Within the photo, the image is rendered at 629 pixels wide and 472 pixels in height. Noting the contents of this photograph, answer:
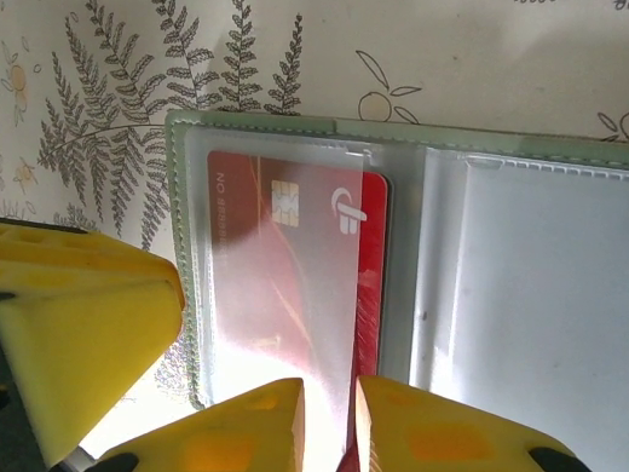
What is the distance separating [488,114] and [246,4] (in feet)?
0.232

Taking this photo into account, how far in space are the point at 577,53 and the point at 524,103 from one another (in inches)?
0.47

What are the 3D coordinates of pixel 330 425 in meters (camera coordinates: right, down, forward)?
(0.004, 0.052, 0.130)

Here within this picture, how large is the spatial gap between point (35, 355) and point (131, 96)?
0.331 feet

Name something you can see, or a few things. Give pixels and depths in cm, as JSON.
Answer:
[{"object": "darker red card", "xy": [374, 245], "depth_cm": 10.7}]

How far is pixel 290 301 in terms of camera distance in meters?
0.129

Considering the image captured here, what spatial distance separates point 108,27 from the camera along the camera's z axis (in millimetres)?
160

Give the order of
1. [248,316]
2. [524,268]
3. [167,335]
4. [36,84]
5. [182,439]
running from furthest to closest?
[36,84] > [248,316] > [167,335] > [524,268] > [182,439]

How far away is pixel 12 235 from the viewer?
0.131 metres

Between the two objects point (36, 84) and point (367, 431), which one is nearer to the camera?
point (367, 431)

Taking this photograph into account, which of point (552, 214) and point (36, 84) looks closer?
point (552, 214)

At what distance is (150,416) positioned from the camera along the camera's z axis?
21.1 centimetres

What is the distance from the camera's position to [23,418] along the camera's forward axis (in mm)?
92

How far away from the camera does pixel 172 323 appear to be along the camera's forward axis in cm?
11.6

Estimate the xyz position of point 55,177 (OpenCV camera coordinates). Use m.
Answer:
(-0.115, -0.026, 0.210)

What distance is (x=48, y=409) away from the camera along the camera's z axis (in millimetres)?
94

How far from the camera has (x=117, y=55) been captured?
16.1cm
